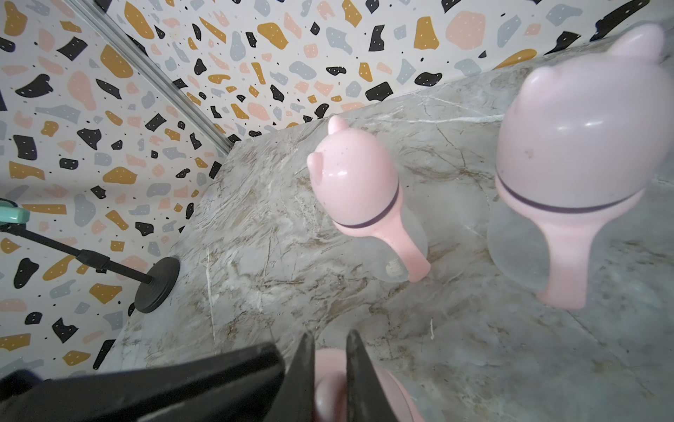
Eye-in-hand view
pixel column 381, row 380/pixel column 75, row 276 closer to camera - pixel column 381, row 380
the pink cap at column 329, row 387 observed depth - 8 centimetres
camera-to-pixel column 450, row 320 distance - 24 centimetres
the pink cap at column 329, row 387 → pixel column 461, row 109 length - 42 centimetres
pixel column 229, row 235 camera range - 50 centimetres
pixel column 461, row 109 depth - 38 centimetres
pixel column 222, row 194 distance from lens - 61 centimetres
